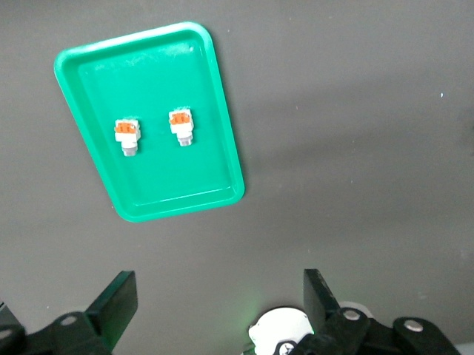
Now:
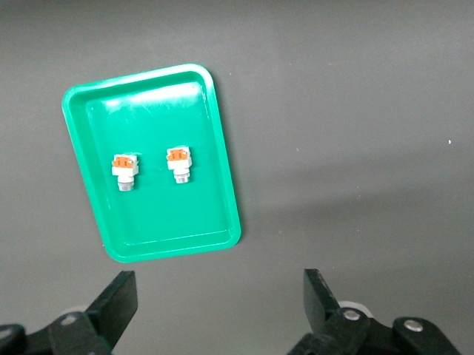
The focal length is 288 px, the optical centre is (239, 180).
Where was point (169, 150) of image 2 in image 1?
[171, 114]
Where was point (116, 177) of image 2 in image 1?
[120, 142]
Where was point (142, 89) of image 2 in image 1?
[137, 50]
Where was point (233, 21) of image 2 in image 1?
out of view
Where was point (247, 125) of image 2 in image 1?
[247, 84]
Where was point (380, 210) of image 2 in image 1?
[373, 162]
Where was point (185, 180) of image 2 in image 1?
[189, 143]
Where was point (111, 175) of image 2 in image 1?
[114, 141]
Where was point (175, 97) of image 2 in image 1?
[173, 58]
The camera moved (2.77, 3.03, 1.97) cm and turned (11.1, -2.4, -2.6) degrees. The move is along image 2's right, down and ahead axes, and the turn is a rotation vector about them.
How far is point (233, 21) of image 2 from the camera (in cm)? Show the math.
In image 1: out of view, so can't triangulate
Depth ~ 46.9 cm
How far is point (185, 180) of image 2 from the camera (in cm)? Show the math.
In image 1: (189, 143)
Lens distortion: small
With the camera's turn undone = (189, 143) rotated by (-11.1, 2.4, 2.6) degrees = (202, 197)
Shift in x = 202 - 185 = 17 px
Pixels from centre = 202 - 239 = -37 px
Depth = (focal length * move right - pixels from centre * move ahead) / shift = (288 * 2.77 - (-37) * 1.97) / 17 = (797.76 - (-72.89)) / 17 = 870.65 / 17 = 51.2 cm
